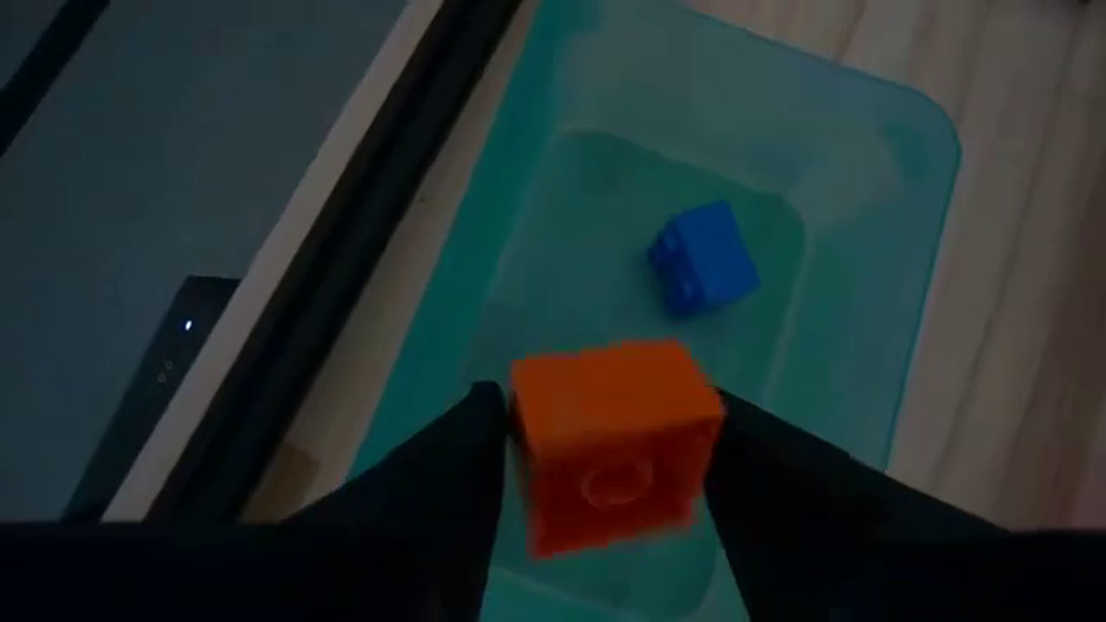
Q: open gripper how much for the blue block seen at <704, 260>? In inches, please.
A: That'd be about 1.3 in.
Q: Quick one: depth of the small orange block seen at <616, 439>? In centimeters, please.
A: Close to 8.3 cm.
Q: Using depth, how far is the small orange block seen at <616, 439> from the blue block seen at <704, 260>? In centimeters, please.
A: 10.9 cm or so.
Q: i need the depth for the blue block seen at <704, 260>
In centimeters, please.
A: 17.9 cm, roughly.
